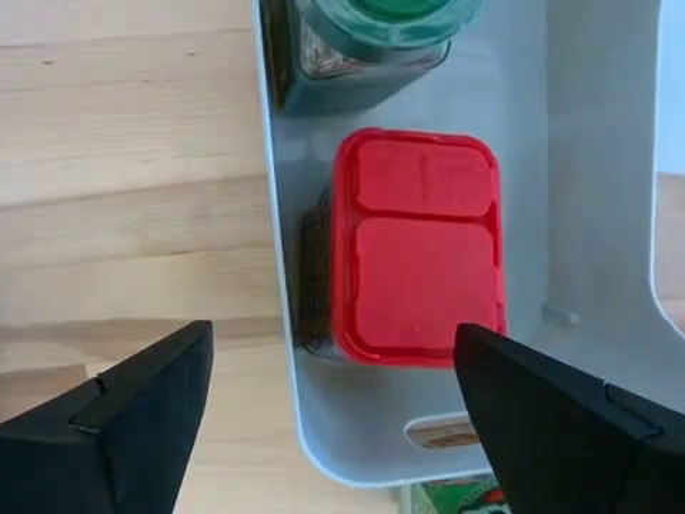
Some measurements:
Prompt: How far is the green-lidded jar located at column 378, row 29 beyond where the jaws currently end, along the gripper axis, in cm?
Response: 0.9 centimeters along the approach axis.

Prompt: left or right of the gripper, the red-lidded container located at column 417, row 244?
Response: Looks like right.

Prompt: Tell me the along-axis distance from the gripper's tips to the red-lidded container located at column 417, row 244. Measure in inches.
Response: Approximately 1.0 inches.

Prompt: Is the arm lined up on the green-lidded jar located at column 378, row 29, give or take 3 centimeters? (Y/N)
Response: N.

